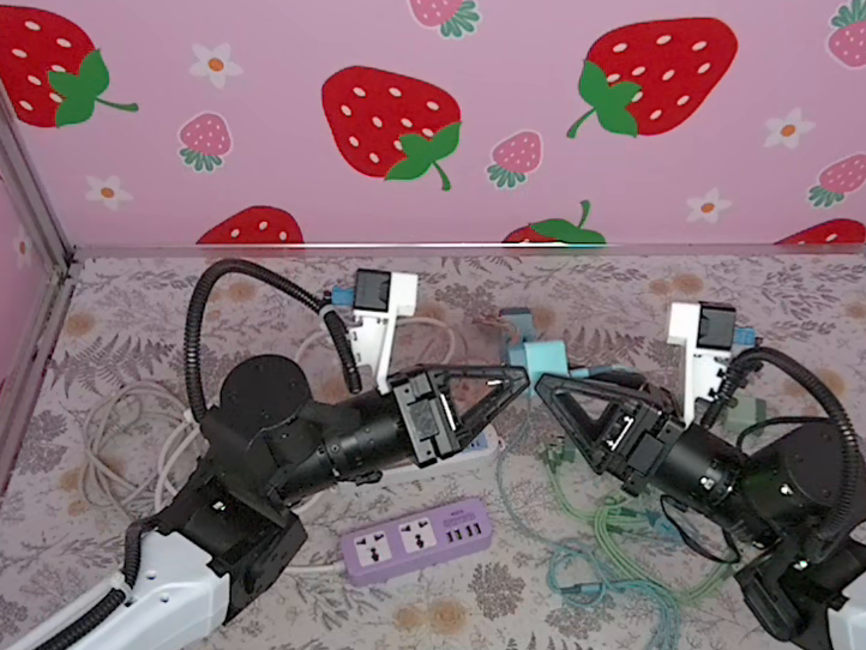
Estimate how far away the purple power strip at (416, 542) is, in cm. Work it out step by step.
True size ≈ 16.6 cm
Edge pixels: (341, 563), (491, 522)
Size in pixels = √((491 − 341)² + (563 − 522)²) = 156 px
Focal length ≈ 880 px
Distance = focal length × true size ÷ size in pixels = 880 × 16.6 ÷ 156 = 93.6 cm
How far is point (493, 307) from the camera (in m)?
1.170
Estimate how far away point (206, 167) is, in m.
1.174
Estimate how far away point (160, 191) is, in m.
1.198
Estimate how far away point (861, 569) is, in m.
0.600
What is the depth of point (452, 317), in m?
1.167
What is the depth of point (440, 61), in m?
1.052
